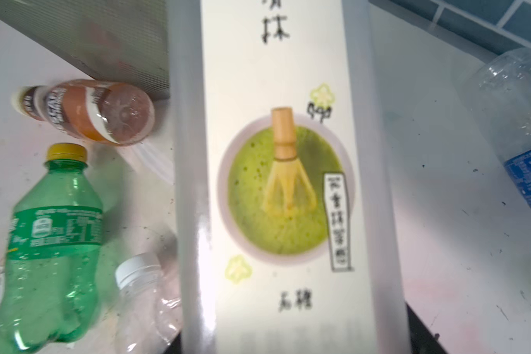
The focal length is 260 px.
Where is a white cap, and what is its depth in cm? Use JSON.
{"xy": [144, 263], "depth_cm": 22.3}
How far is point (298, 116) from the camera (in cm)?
6.1
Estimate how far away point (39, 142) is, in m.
0.307
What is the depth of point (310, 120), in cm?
6.1
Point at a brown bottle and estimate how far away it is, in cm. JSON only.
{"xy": [103, 112], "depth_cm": 23.4}
